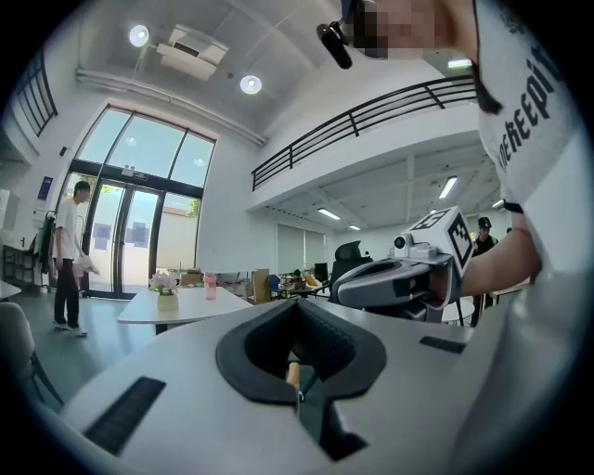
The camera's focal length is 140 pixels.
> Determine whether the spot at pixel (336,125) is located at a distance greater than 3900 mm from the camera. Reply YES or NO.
NO
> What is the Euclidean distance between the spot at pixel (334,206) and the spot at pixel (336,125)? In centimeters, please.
approximately 225.2 cm
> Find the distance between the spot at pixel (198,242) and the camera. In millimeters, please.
approximately 2847 mm
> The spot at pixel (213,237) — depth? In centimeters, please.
approximately 310.4 cm
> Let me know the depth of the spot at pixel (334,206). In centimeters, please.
approximately 405.1 cm
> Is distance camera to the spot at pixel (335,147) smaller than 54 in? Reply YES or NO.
NO
